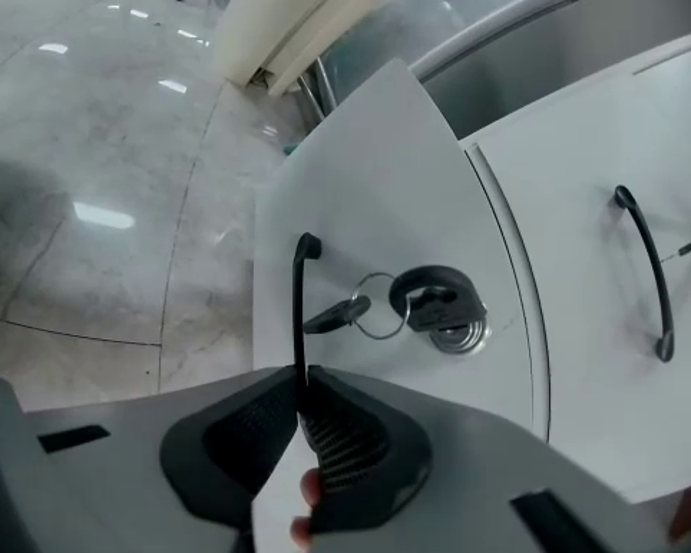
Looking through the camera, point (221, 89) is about 11 inches away.
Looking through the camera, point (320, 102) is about 17 inches away.
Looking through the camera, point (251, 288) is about 11 inches away.
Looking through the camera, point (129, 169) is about 6 inches away.
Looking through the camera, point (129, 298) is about 6 inches away.
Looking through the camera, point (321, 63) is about 17 inches away.
